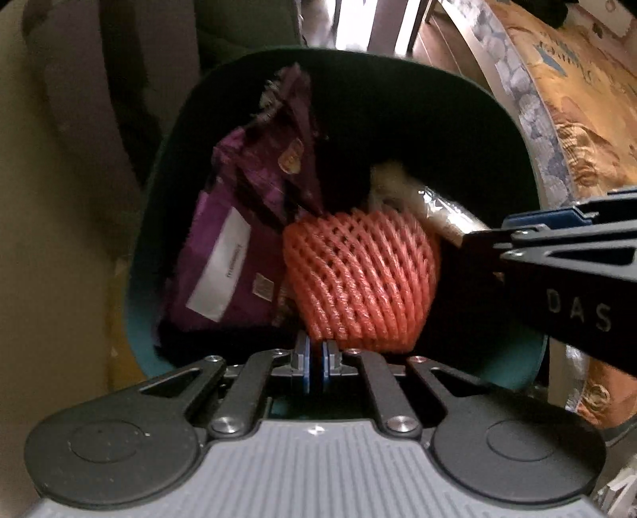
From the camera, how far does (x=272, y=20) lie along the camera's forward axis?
0.187 m

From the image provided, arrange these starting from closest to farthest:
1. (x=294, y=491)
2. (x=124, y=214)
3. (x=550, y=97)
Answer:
(x=294, y=491)
(x=124, y=214)
(x=550, y=97)

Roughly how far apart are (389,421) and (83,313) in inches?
17.27

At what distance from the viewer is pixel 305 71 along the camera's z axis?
0.153m

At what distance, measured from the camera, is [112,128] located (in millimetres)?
195

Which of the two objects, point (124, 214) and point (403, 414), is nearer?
point (403, 414)

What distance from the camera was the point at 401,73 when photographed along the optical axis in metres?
0.154

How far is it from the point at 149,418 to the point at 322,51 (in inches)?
7.40

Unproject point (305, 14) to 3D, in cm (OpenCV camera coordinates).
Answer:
(-7.4, -113.5, 99.0)

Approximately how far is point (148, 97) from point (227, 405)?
0.262 meters

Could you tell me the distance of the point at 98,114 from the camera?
0.575ft

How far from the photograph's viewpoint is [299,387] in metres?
0.095

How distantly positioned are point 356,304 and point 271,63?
0.145 m

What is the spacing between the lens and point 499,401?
0.065 m

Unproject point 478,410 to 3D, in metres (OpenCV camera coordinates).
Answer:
(0.040, 0.037, 0.062)

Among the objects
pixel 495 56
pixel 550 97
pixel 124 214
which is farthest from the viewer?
pixel 495 56

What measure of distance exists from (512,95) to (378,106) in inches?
33.74

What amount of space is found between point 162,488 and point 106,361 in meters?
0.454

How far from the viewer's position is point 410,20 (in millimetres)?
912

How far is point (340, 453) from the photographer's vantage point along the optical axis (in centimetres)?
5.4

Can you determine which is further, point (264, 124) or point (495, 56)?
point (495, 56)

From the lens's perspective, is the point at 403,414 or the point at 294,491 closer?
the point at 294,491

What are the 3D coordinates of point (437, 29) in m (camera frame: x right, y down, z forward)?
(0.557, -1.142, 1.018)
